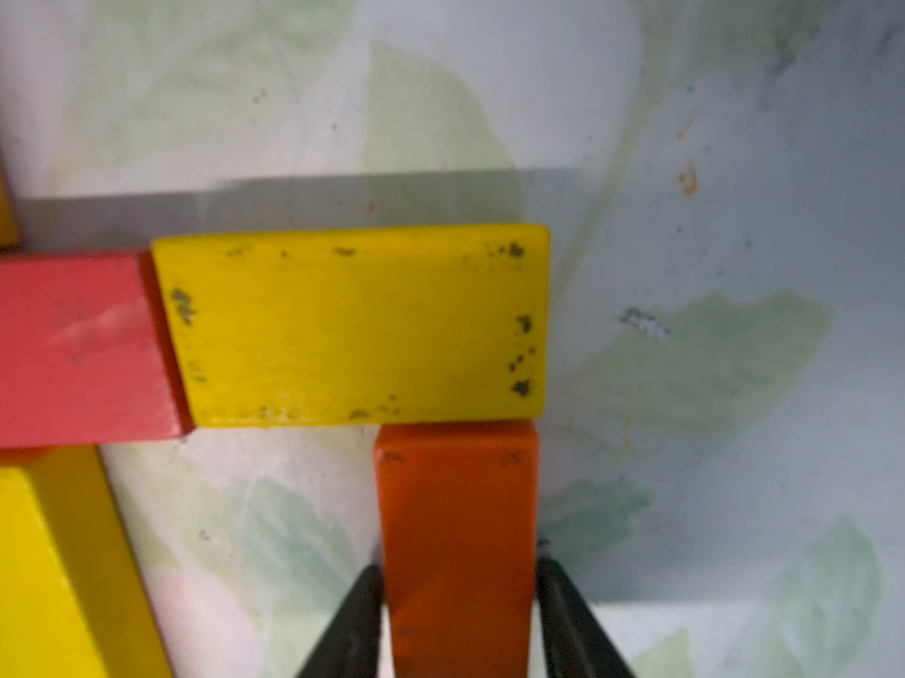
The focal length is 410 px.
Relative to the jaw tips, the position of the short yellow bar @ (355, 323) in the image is higher.
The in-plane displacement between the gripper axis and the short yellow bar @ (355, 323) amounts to 19 mm to the left and 62 mm up.
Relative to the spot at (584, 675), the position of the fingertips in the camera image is higher.
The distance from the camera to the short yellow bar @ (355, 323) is 63 mm.
